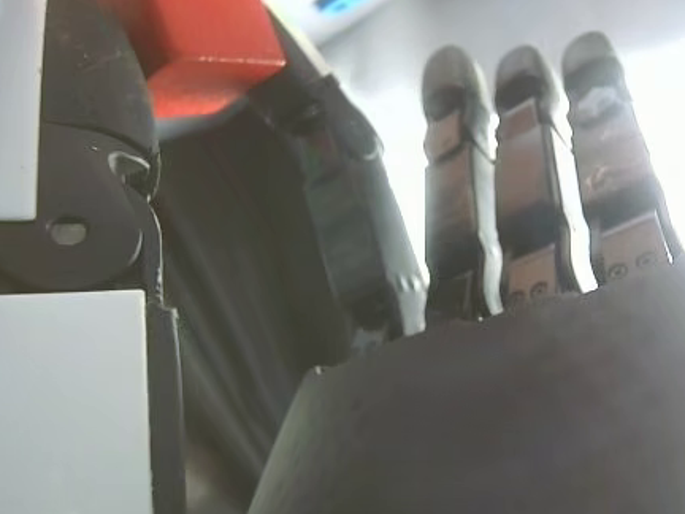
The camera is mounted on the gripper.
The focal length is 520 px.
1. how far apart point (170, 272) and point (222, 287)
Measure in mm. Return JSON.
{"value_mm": 77}
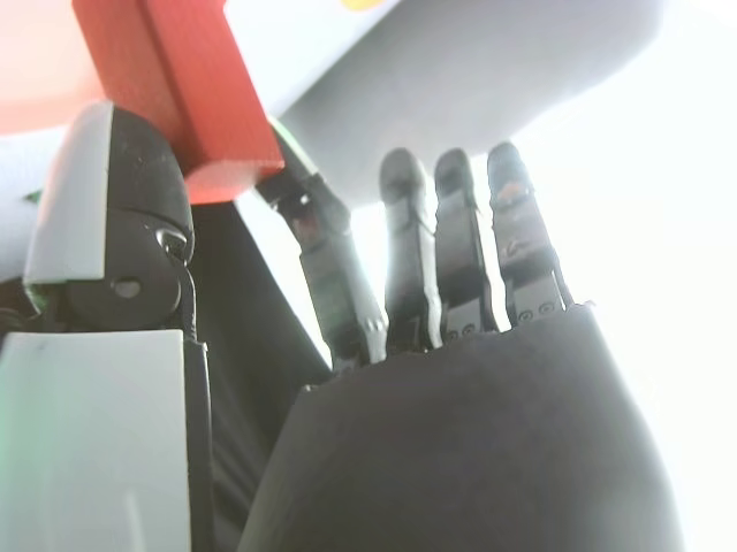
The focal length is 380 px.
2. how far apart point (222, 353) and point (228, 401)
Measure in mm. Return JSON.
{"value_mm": 97}
